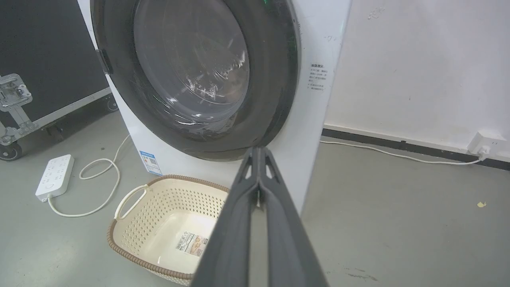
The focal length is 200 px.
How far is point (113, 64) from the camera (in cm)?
47.4
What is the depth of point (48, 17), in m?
0.805
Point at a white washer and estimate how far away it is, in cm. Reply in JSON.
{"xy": [220, 65], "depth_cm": 45.0}
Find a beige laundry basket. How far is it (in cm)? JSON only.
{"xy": [158, 235], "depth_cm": 59.7}
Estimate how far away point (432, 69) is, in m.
0.702
